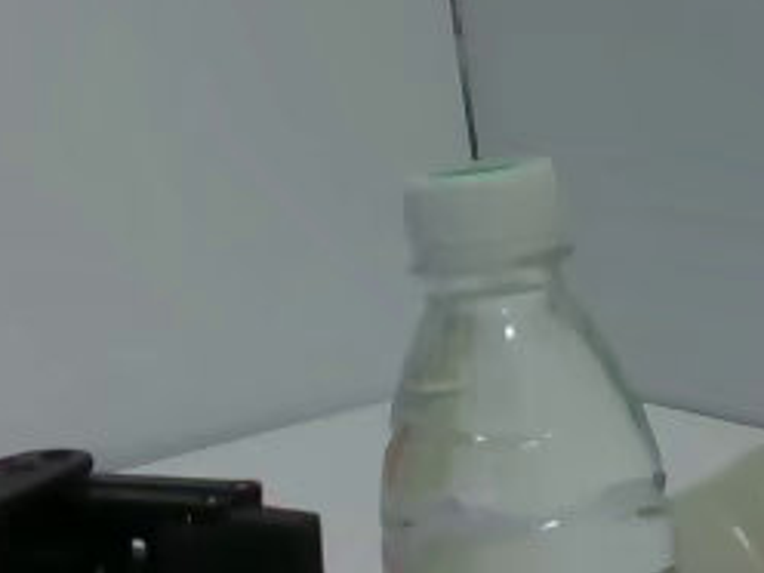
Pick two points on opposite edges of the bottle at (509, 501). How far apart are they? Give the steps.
Physical size ~ 5.7 cm
Endpoints: (383, 516), (665, 484)
Apparent size = sqrt((665 - 383)**2 + (516 - 484)**2) = 284 px
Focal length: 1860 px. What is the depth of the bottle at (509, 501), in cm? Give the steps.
Depth = focal length * physical size / apparent size = 1860 * 5.7 / 284 = 37.3 cm
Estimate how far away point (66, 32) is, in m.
0.897
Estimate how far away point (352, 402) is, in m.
0.970
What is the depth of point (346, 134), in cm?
96.9
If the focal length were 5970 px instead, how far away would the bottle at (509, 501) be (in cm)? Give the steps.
Depth = focal length * physical size / apparent size = 5970 * 5.7 / 284 = 119.8 cm
